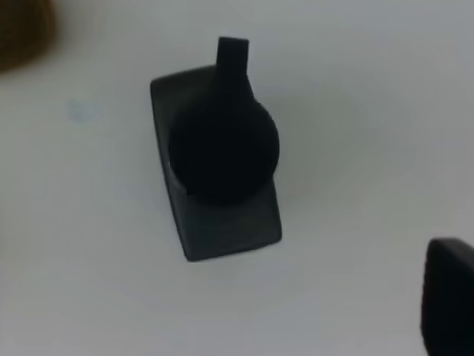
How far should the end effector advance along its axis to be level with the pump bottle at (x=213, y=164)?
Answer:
0.063 m ahead.
